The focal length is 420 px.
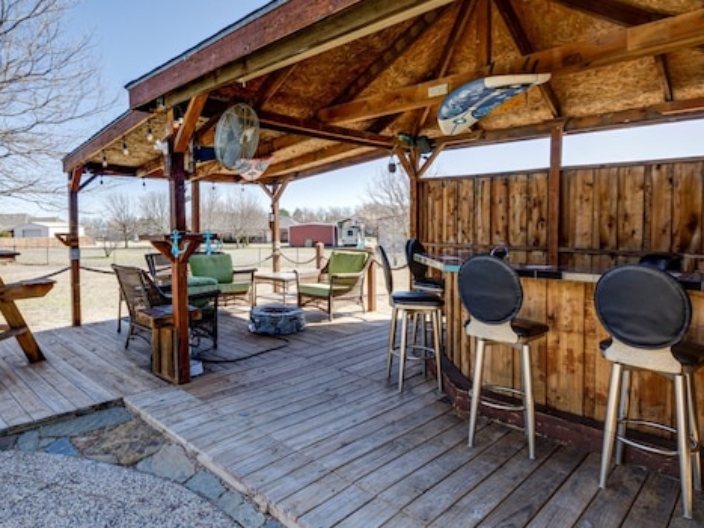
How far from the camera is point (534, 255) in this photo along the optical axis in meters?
4.69

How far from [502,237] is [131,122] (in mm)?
4168

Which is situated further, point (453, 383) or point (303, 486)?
point (453, 383)

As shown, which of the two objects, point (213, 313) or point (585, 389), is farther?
point (213, 313)

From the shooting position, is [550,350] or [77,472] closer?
[77,472]

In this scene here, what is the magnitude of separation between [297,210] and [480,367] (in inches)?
1835

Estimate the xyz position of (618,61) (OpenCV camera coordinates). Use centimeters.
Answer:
(177, -137, 297)

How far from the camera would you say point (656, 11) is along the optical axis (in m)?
3.32

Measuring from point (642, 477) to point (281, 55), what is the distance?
9.80ft

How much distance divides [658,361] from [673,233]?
237cm

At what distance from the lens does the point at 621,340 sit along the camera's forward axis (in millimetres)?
2104

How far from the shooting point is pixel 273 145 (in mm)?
6159

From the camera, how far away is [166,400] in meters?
3.10

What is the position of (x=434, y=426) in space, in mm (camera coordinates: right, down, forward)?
(516, 1044, 2863)

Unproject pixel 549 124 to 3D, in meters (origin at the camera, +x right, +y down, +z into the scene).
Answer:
(2.43, -1.76, 5.48)

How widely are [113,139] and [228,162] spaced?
1.71 meters

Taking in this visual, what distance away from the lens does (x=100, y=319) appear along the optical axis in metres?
5.98

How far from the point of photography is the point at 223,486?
2.18 meters

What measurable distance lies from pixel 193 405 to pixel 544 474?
2.26 metres

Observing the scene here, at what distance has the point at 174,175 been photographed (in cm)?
355

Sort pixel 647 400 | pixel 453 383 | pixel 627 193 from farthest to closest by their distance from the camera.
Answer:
pixel 627 193, pixel 453 383, pixel 647 400

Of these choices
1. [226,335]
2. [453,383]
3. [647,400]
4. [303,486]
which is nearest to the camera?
[303,486]

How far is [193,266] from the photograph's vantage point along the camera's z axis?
6.23 meters
